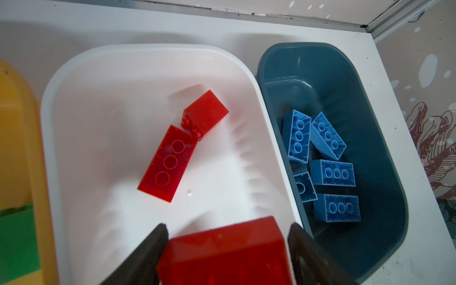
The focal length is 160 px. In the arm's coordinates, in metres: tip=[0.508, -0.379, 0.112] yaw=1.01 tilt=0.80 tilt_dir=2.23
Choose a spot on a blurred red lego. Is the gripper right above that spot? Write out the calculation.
Blurred red lego: at (222, 252)
Where the gripper would land: (225, 231)
Offset right in the picture ≈ -0.009 m
Offset up in the picture ≈ -0.003 m
Picture right, in the arm's axes = (cos(yaw), sin(yaw)) = (cos(1.01), sin(1.01)) = (0.532, 0.847)
Picture up, in the arm's axes = (-sin(yaw), cos(yaw)) = (-0.847, 0.532)
Move = offset right × picture right + offset up × picture up = -0.009 × (0.532, 0.847) + (-0.003) × (-0.847, 0.532) = (-0.002, -0.009) m
Target = tip + move = (0.508, -0.379) + (-0.002, -0.009) = (0.506, -0.388) m
Length of the move = √((-0.002)² + (-0.009)²) = 0.009 m
Lined up (within 0.02 m)? 0.009 < 0.02, so yes
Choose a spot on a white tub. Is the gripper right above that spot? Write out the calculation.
White tub: at (49, 123)
Where the gripper would land: (225, 231)
Offset right in the picture ≈ -0.106 m
Offset up in the picture ≈ 0.058 m
Picture right, in the arm's axes = (cos(yaw), sin(yaw)) = (cos(1.01), sin(1.01)) = (0.532, 0.847)
Picture up, in the arm's axes = (-sin(yaw), cos(yaw)) = (-0.847, 0.532)
Move = offset right × picture right + offset up × picture up = -0.106 × (0.532, 0.847) + 0.058 × (-0.847, 0.532) = (-0.106, -0.059) m
Target = tip + move = (0.508, -0.379) + (-0.106, -0.059) = (0.402, -0.438) m
Length of the move = √((-0.106)² + (-0.059)²) = 0.121 m
Lined up (within 0.02 m)? 0.121 ≥ 0.02, so no
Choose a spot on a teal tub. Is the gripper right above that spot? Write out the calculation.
Teal tub: at (354, 104)
Where the gripper would land: (225, 231)
Offset right in the picture ≈ 0.207 m
Offset up in the picture ≈ 0.129 m
Picture right, in the arm's axes = (cos(yaw), sin(yaw)) = (cos(1.01), sin(1.01)) = (0.532, 0.847)
Picture up, in the arm's axes = (-sin(yaw), cos(yaw)) = (-0.847, 0.532)
Move = offset right × picture right + offset up × picture up = 0.207 × (0.532, 0.847) + 0.129 × (-0.847, 0.532) = (0.001, 0.244) m
Target = tip + move = (0.508, -0.379) + (0.001, 0.244) = (0.509, -0.135) m
Length of the move = √(0.001² + 0.244²) = 0.244 m
Lined up (within 0.02 m)? 0.244 ≥ 0.02, so no
